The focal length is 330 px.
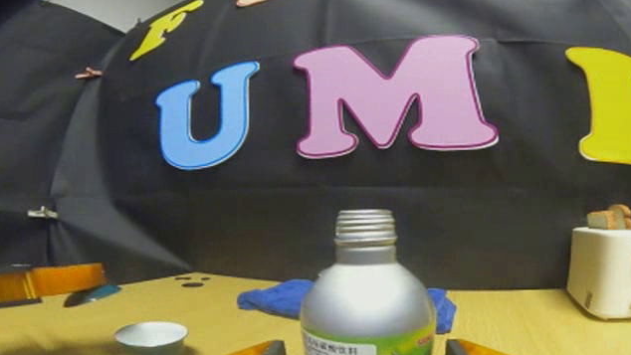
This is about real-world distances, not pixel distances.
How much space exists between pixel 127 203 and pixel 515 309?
1.025m

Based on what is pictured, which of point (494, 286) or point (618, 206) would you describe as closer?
point (618, 206)

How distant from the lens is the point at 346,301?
127 mm

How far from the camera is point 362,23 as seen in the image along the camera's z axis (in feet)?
1.895

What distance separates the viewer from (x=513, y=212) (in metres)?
0.468

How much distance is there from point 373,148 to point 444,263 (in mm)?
270

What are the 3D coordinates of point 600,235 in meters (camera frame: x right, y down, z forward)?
(0.382, 0.070, 0.295)

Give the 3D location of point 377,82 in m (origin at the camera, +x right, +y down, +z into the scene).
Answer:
(0.108, -0.205, 0.562)

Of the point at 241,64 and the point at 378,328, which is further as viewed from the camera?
the point at 241,64

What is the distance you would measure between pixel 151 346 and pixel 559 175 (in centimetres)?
64.2

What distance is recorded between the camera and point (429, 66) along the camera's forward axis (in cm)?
52.3

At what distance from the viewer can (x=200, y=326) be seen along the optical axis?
1.320 ft

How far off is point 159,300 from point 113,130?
26.44 inches

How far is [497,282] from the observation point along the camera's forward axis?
0.481 m

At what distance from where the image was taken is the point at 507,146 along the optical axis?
470mm

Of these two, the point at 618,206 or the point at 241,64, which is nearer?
the point at 618,206

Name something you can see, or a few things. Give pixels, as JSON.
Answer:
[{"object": "teacup", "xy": [151, 344]}, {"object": "water bottle", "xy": [366, 340]}]

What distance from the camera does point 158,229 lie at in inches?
31.96
